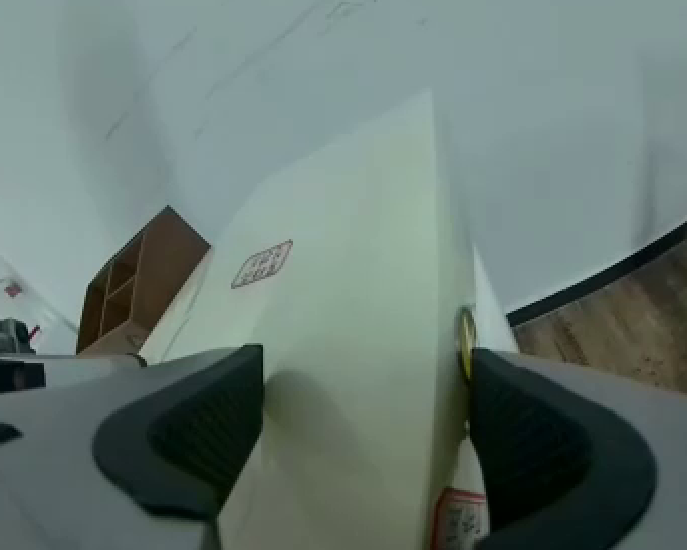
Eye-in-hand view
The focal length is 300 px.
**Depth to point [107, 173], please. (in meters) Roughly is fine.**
It's about 0.60 meters away.

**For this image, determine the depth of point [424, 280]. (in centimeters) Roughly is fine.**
The depth is 11 centimeters.

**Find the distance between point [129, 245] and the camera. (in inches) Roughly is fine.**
I'd estimate 14 inches.

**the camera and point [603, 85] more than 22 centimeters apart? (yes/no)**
Yes.

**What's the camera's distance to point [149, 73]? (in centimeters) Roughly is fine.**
Close to 43 centimeters.

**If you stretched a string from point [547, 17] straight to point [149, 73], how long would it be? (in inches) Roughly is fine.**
Looks like 28 inches.

